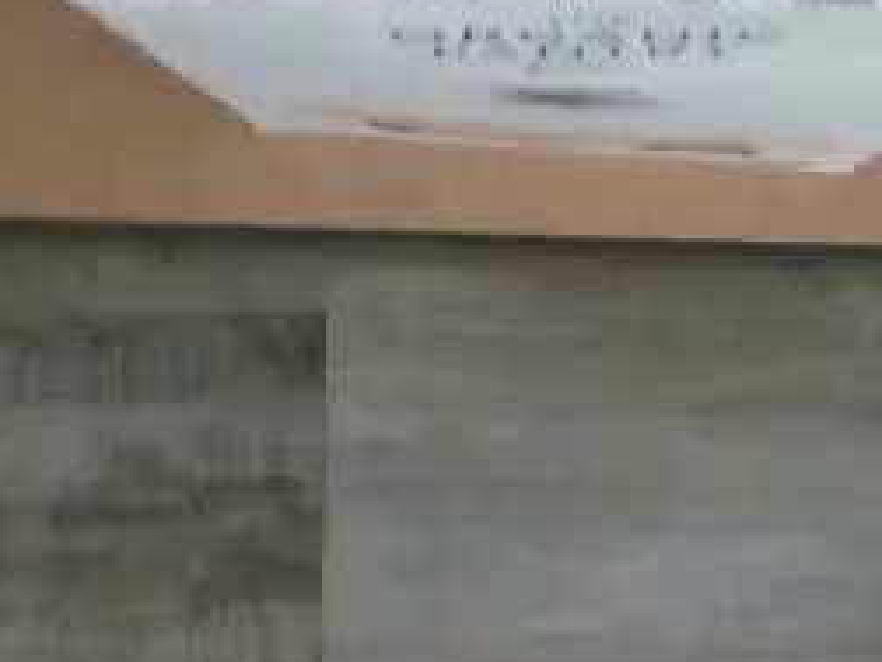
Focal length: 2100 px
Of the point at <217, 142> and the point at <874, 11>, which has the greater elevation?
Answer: The point at <874, 11>
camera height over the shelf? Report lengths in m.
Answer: 0.416 m
